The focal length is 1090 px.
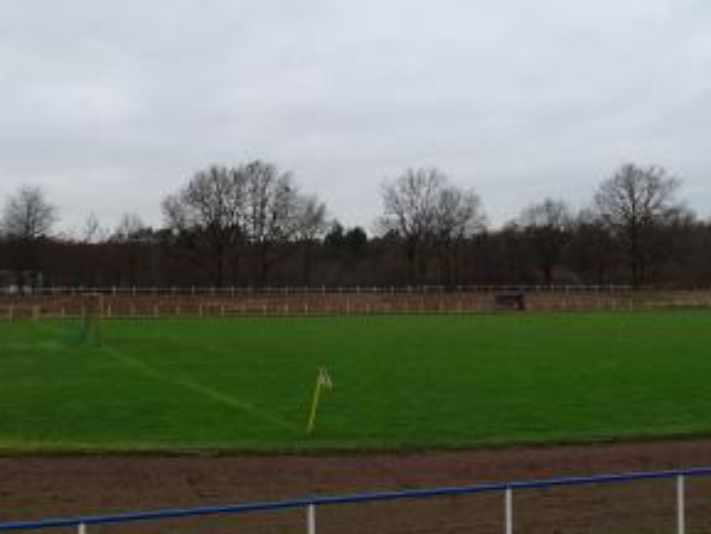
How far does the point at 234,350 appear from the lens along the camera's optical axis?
53.7m

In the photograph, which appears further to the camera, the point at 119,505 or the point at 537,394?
the point at 537,394

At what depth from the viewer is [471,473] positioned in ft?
74.8

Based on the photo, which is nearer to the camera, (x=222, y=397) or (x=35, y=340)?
(x=222, y=397)

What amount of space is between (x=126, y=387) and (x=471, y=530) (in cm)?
2260

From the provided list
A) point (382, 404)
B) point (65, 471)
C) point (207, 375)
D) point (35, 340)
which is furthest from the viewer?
point (35, 340)

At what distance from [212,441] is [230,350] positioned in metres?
27.6

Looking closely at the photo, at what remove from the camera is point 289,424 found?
94.8 ft

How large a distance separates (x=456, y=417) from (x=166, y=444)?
853cm

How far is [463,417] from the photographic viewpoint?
30315 mm

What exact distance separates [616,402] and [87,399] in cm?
1624

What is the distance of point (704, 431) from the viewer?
27.6 m

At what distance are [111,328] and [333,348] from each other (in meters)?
28.0

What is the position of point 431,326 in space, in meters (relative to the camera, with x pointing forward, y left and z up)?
(78.54, -5.49, -4.30)

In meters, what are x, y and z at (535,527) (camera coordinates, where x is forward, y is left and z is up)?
(16.89, -2.78, -4.05)

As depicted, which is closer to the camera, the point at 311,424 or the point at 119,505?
the point at 119,505

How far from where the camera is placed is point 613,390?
35499mm

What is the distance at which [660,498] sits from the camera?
19349 millimetres

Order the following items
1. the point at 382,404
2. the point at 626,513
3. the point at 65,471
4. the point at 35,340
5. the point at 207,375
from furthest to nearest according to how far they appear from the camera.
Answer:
1. the point at 35,340
2. the point at 207,375
3. the point at 382,404
4. the point at 65,471
5. the point at 626,513

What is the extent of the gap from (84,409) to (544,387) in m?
15.0

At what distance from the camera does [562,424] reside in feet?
94.9

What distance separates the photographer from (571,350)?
5111cm

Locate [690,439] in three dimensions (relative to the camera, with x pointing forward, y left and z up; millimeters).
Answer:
(26825, -8227, -4250)
